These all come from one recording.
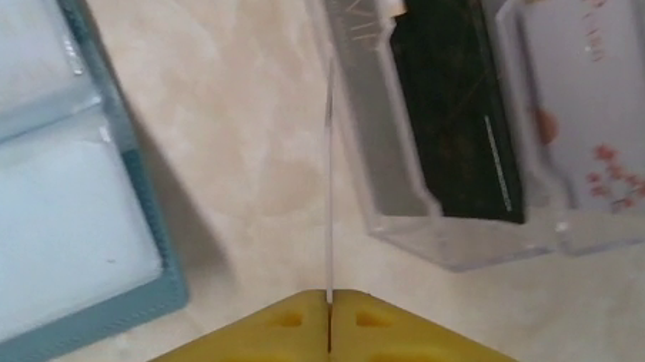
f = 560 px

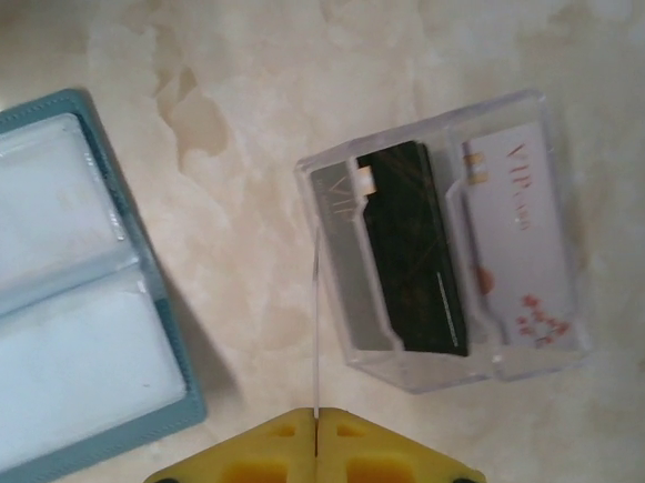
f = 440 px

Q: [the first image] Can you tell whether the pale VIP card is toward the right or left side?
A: right
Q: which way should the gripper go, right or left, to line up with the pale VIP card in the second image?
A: right
